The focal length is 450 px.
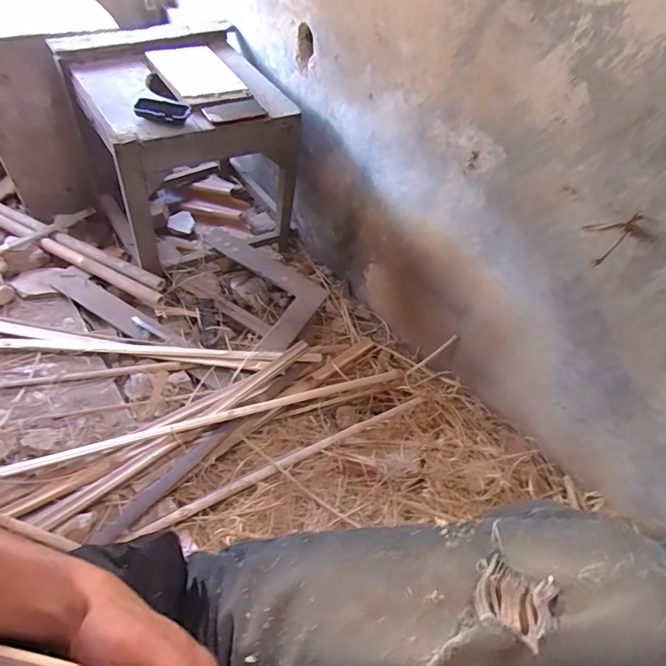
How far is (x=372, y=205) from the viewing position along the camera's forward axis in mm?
1061

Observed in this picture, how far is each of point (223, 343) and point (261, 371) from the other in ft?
0.620

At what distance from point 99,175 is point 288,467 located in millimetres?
959

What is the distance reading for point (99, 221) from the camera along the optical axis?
1294 millimetres

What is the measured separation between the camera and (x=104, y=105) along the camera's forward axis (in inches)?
37.30

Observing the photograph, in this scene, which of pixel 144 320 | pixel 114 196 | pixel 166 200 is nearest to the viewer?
pixel 144 320

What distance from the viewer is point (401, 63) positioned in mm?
816

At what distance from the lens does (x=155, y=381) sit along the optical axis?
40.15 inches

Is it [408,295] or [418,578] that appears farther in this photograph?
[408,295]

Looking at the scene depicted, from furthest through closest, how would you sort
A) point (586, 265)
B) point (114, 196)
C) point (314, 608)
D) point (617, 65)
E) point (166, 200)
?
1. point (166, 200)
2. point (114, 196)
3. point (586, 265)
4. point (617, 65)
5. point (314, 608)

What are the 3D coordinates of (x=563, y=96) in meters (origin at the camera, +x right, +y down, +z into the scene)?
(0.316, -0.326, 0.624)

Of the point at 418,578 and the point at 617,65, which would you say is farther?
the point at 617,65

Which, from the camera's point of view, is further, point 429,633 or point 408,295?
point 408,295

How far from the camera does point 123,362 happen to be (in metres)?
1.048

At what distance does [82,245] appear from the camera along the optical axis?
3.864 ft

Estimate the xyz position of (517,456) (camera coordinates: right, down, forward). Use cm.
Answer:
(37.6, 25.3, 92.5)

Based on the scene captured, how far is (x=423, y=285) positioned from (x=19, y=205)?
1.214 metres

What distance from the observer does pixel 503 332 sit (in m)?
0.914

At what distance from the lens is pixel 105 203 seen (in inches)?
50.45

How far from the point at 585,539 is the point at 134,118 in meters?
1.044

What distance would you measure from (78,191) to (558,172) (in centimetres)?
123.8

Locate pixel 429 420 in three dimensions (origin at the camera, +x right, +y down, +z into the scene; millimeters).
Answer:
(217, 195, 1017)

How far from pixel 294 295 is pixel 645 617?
3.340 ft
